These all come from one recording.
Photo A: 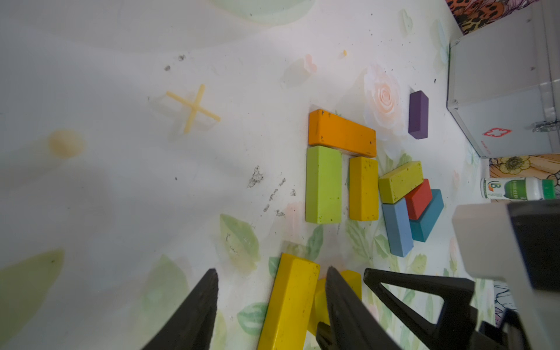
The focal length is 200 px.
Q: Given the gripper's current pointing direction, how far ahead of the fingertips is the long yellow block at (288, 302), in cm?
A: Something like 2.1 centimetres.
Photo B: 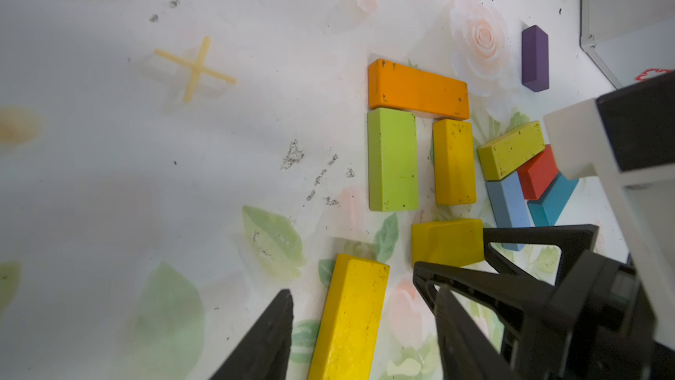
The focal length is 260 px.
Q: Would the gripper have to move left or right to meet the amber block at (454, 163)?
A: It's right for the amber block at (454, 163).
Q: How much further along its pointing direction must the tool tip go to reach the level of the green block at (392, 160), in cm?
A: 8.2 centimetres forward.
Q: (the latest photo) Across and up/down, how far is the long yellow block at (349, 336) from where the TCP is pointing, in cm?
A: Approximately 0.9 centimetres to the left and 5.4 centimetres down.
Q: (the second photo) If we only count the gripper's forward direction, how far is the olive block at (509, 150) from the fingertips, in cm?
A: Something like 14.8 centimetres.
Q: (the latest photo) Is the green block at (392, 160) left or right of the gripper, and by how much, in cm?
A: 1.6 centimetres to the right.
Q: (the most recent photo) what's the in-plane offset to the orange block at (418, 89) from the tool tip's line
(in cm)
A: Approximately 3.5 centimetres to the right and 4.5 centimetres up.
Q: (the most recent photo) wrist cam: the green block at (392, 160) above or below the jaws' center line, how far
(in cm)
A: A correction of 1.2 centimetres up.
